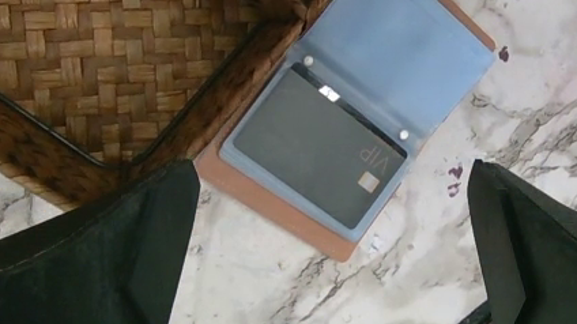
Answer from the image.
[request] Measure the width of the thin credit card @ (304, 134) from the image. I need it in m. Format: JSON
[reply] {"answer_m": 0.054}
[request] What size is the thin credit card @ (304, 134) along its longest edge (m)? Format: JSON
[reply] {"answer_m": 0.084}
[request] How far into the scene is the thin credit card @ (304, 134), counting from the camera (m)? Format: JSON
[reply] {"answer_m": 0.281}
